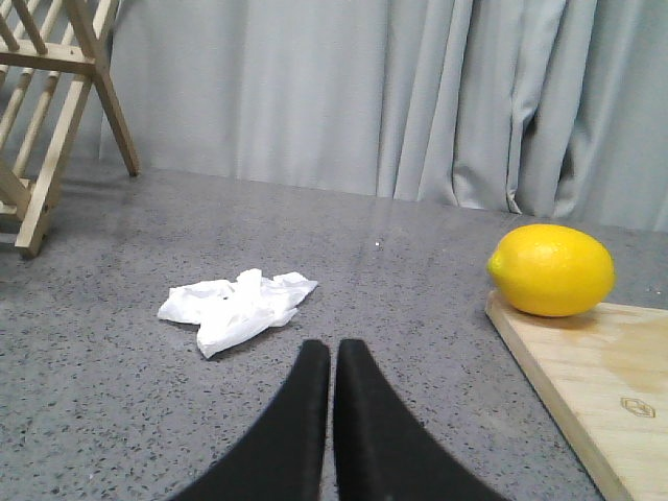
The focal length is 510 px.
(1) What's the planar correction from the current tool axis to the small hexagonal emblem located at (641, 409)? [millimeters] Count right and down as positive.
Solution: +164, +113
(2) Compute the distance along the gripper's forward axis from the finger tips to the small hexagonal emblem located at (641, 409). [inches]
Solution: 4.9
